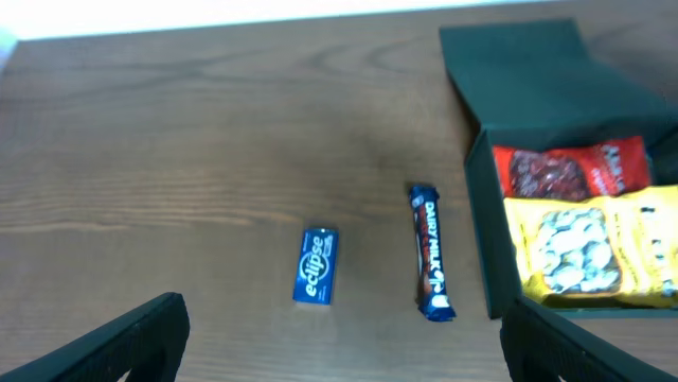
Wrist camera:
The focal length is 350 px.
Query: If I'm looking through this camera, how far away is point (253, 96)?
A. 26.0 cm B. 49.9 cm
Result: B.
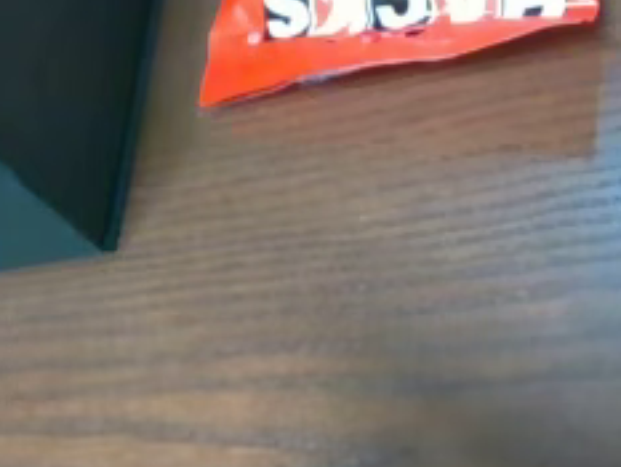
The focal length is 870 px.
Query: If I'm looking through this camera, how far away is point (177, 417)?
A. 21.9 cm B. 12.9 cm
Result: A.
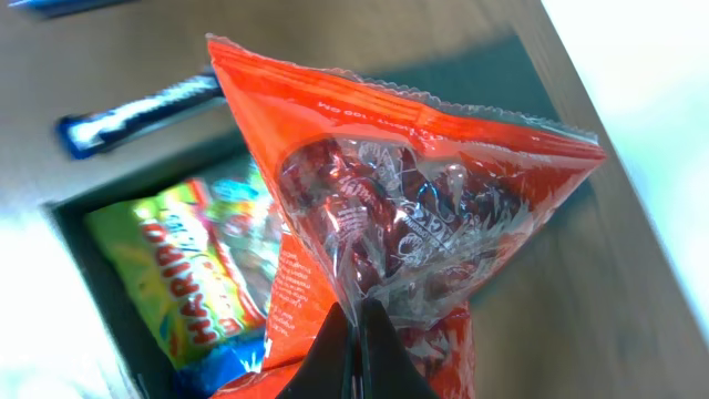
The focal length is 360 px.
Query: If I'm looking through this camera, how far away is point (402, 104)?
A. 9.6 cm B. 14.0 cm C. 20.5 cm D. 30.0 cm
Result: A.
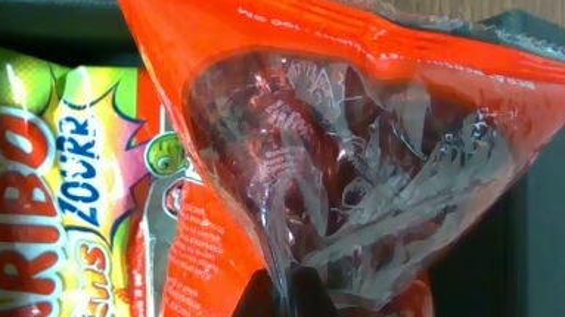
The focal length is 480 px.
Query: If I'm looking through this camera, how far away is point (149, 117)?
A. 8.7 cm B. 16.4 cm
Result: B.
